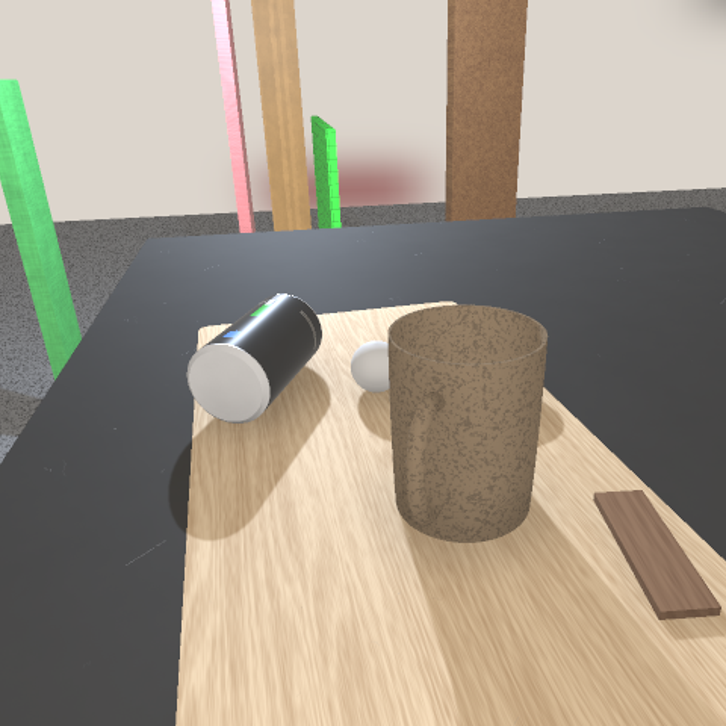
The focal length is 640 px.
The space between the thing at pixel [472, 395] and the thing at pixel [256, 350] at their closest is 11.9 centimetres.
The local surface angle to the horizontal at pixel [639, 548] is 0 deg.
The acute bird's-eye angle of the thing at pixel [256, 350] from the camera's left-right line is 74 deg.
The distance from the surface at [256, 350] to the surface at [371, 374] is 9.3 centimetres.
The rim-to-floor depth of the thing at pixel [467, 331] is 10.5 centimetres.
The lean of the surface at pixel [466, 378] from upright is 0 deg.
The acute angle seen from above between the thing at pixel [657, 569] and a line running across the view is 90 deg.
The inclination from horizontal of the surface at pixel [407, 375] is 90 deg.
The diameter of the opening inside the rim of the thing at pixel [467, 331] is 8.5 centimetres.
